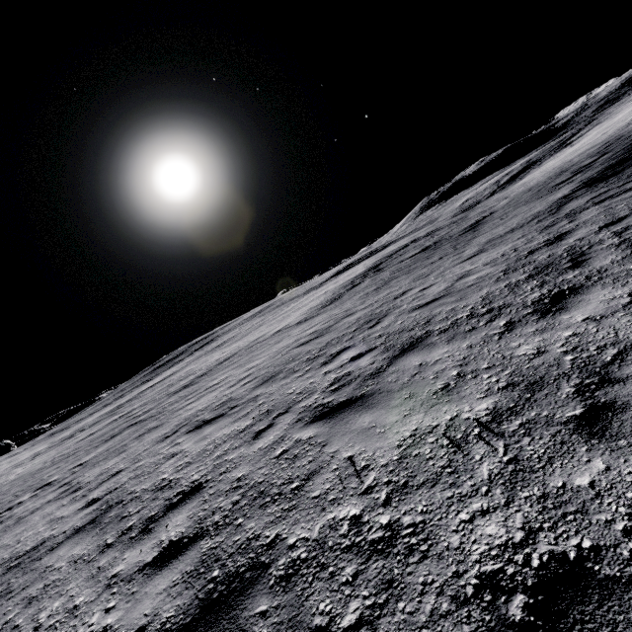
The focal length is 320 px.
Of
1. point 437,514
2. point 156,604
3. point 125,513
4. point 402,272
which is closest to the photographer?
point 437,514

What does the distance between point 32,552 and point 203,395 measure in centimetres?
586

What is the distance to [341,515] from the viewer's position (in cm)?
256

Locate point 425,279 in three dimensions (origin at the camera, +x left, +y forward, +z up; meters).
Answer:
(-3.65, 10.56, 1.20)

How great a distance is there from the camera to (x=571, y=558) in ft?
5.16

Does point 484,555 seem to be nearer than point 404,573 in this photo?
Yes

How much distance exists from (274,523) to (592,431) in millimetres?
2618

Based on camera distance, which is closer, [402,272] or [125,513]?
[125,513]

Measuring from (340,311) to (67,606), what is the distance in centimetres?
1075

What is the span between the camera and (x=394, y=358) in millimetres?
5176

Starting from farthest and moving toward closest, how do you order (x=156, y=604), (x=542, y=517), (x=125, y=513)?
(x=125, y=513) > (x=156, y=604) > (x=542, y=517)

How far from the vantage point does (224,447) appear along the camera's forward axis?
17.0 ft

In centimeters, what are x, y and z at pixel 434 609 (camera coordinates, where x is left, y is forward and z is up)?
(-62, 165, -154)

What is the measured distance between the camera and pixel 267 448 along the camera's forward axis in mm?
4336

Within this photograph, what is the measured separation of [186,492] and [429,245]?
57.9 feet

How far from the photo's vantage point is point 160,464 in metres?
6.06

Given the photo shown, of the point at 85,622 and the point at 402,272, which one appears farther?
the point at 402,272

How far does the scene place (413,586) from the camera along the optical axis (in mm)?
1809

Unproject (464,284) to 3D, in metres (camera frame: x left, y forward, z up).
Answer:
(-3.50, 7.44, 0.73)

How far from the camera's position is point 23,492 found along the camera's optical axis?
36.3 feet

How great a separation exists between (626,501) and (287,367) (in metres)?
7.06

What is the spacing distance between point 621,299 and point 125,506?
7.32m

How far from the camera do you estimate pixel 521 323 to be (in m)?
4.20
